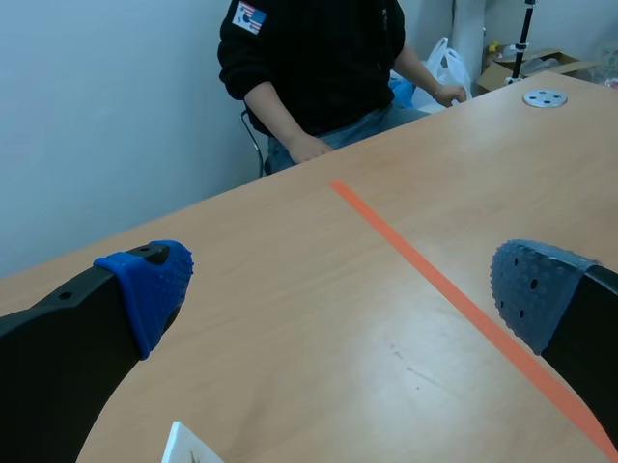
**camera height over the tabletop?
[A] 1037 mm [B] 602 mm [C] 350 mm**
C

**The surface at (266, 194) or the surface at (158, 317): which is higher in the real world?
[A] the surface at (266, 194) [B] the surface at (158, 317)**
B

